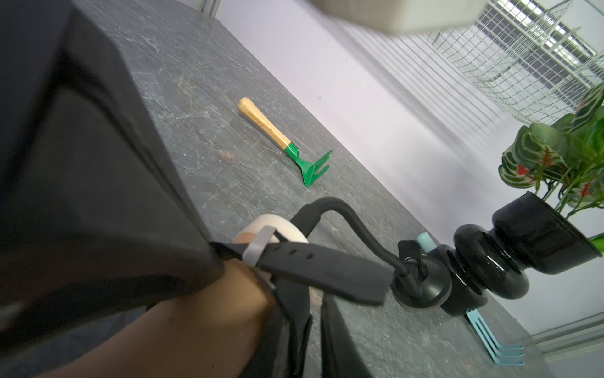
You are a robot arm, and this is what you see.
How far must you still advance to be level with the black vase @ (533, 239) in mm? Answer in JSON.
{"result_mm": 146}
What direction, left or right, puts the gripper in line with the black vase? Answer in JSON.
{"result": "right"}
